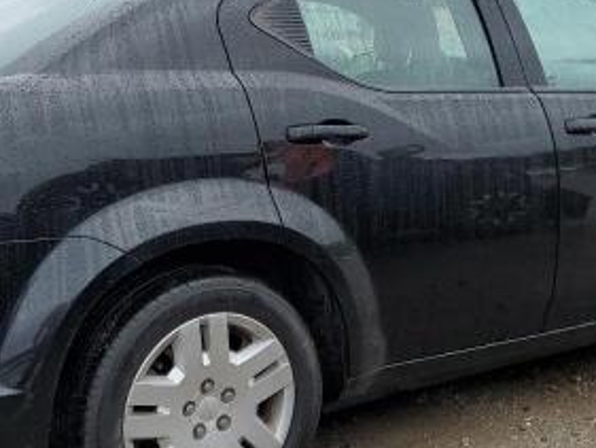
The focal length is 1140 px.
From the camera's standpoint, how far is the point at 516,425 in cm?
376

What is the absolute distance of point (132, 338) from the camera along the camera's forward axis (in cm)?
273

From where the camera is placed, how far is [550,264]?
353cm

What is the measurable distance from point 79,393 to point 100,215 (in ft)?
1.45

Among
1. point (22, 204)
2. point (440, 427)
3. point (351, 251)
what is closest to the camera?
point (22, 204)

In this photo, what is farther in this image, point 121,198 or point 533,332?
point 533,332

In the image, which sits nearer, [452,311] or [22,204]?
[22,204]

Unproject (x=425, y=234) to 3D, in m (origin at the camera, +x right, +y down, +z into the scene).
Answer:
(0.36, 0.03, 3.24)

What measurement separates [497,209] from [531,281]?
29cm

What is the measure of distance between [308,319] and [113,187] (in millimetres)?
727

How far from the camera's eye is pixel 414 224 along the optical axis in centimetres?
321

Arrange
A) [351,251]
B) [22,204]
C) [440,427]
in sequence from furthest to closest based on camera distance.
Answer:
[440,427]
[351,251]
[22,204]

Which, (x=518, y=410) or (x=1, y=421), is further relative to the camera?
(x=518, y=410)

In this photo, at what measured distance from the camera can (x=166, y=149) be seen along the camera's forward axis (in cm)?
281

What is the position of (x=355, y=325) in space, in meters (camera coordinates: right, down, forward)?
(0.16, 0.28, 3.15)

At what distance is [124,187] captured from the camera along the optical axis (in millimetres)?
2741

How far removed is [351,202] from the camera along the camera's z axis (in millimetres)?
3084

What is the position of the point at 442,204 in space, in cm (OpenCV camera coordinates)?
(41, -5, 326)

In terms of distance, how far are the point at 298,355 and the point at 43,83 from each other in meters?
0.97

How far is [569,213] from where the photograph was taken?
3.54m

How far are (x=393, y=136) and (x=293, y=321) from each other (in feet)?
1.97

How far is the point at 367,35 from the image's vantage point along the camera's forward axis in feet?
10.8

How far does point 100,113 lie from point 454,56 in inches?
47.7
